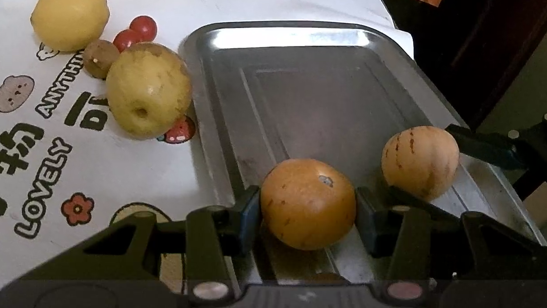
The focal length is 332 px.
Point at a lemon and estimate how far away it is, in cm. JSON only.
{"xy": [71, 15], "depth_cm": 18.2}
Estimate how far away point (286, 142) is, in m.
0.214
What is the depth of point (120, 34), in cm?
21.3
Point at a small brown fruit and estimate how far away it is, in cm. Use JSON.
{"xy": [100, 58], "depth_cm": 18.8}
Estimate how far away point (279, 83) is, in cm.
25.6
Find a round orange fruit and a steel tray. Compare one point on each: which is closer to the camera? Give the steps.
Round orange fruit: at (301, 193), depth ≈ 13.2 cm
Steel tray: at (305, 35), depth ≈ 30.4 cm
Depths: 13.2 < 30.4
Closer: round orange fruit
